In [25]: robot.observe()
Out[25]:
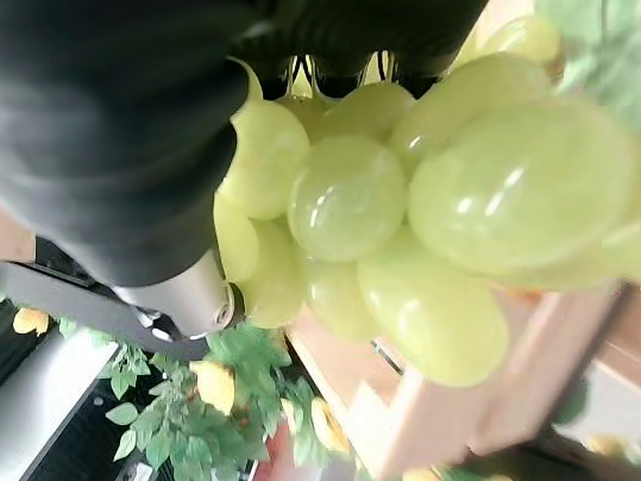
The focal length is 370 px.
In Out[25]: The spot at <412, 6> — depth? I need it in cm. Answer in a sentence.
It's 7.2 cm away.

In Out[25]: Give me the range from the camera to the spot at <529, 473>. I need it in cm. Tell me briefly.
Roughly 25.3 cm from the viewpoint.

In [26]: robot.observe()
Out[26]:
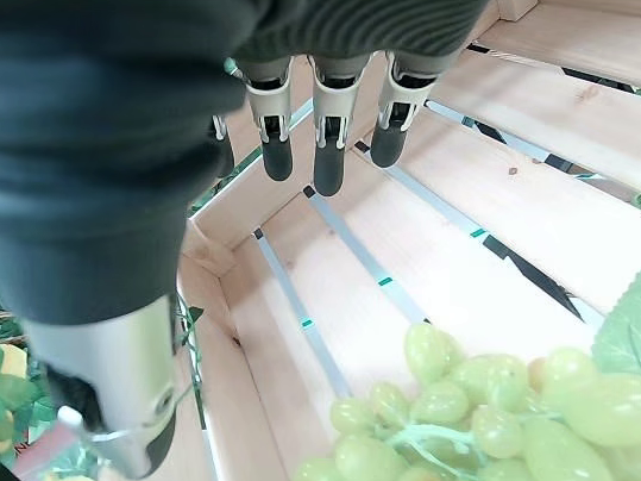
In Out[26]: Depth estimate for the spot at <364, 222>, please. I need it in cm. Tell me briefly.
33.1 cm.

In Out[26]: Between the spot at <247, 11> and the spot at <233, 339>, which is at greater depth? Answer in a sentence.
My answer is the spot at <233, 339>.

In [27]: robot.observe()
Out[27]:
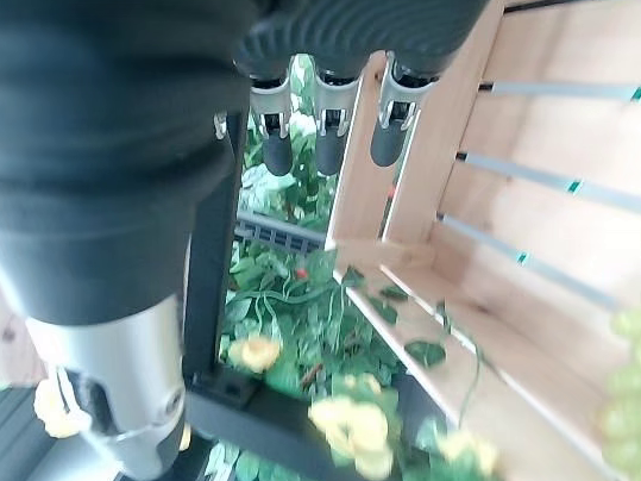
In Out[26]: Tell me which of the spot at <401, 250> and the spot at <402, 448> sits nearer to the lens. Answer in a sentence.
The spot at <402, 448> is in front.

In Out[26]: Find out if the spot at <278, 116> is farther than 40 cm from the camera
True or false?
False.

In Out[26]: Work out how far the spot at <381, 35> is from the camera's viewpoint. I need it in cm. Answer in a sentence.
The depth is 7.9 cm.

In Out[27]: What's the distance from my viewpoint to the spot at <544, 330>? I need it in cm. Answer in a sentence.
I'd estimate 32.2 cm.

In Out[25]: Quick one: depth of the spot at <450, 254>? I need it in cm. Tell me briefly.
Roughly 8.2 cm.

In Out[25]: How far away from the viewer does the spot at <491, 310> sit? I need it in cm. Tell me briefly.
9.4 cm.

